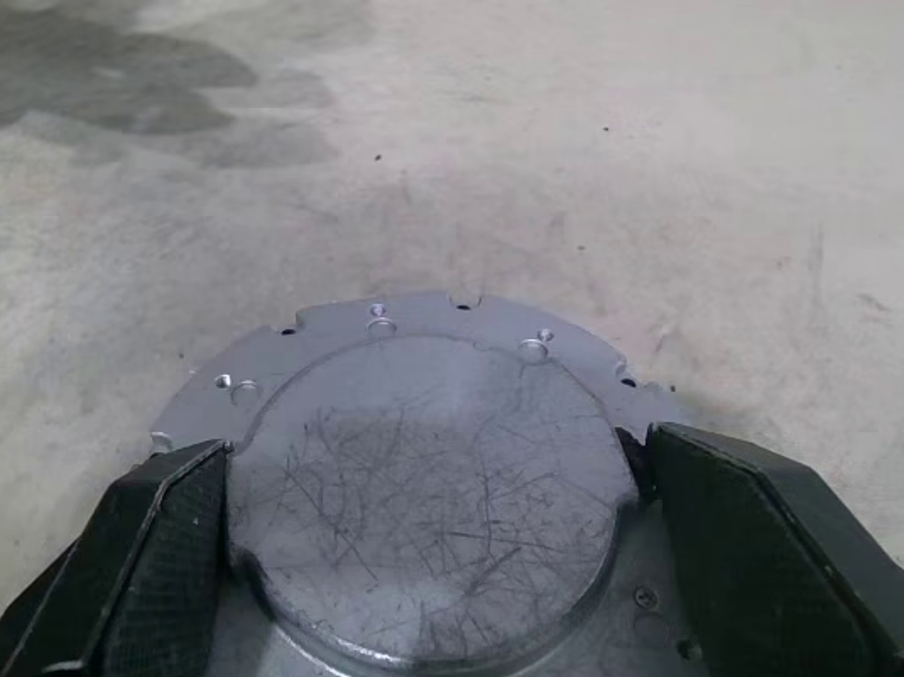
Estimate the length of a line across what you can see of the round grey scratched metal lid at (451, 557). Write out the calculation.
Actual size ≈ 6.2 cm
Opposite edges: (228, 583), (665, 534)
Size in the image = √((665 - 228)² + (583 - 534)²) = 440 px
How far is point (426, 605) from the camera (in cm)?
8.4
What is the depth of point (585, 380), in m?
0.114
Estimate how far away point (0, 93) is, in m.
0.250
